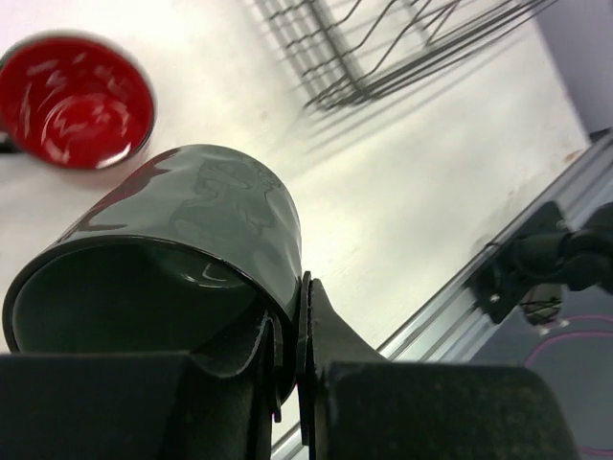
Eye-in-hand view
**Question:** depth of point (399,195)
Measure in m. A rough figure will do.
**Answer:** 0.43 meters

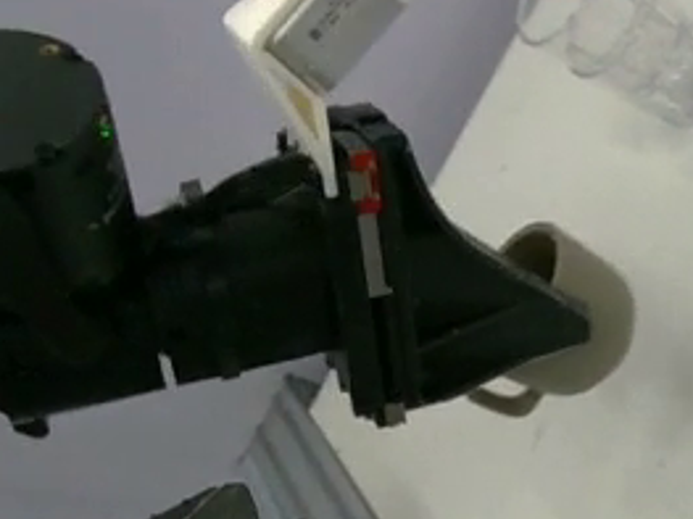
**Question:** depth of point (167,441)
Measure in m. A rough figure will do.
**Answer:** 0.83 meters

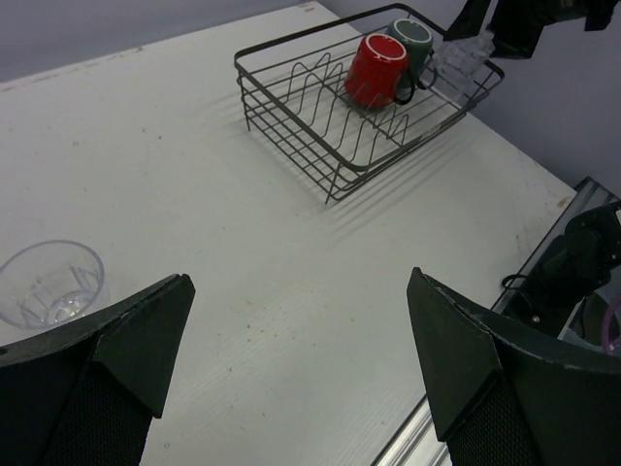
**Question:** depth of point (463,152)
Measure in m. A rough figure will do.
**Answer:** 0.68 meters

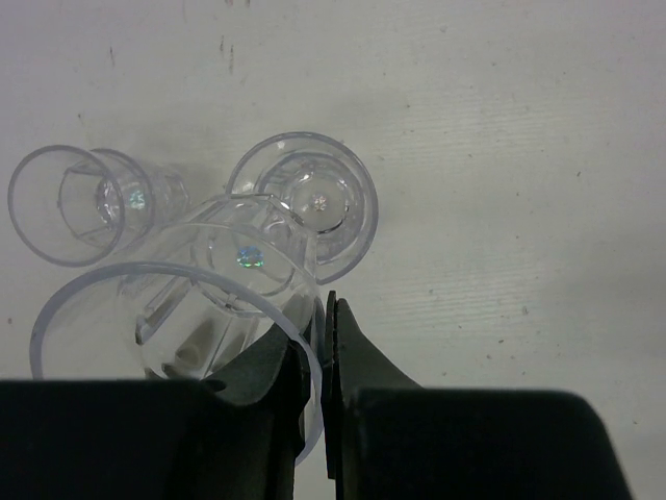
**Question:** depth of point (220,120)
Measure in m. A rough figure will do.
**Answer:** 0.30 meters

